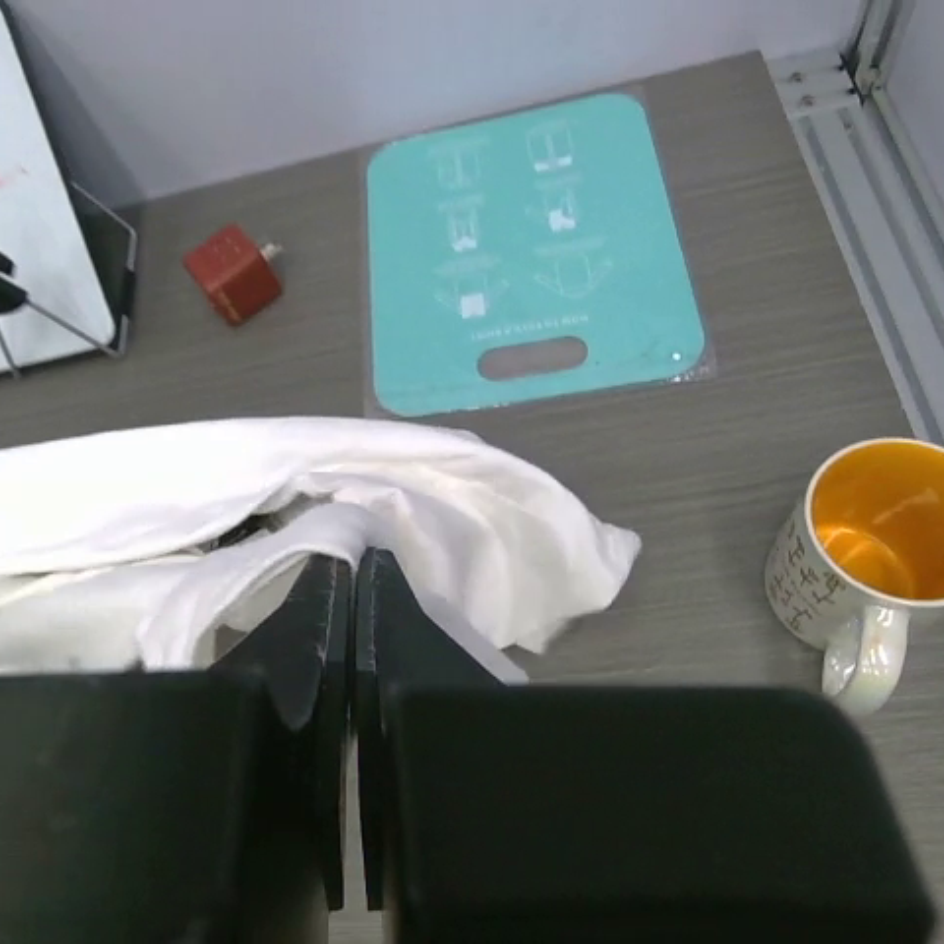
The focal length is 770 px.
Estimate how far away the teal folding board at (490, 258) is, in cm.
62.3
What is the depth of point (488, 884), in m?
0.03
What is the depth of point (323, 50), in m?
0.66
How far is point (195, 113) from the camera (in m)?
0.70
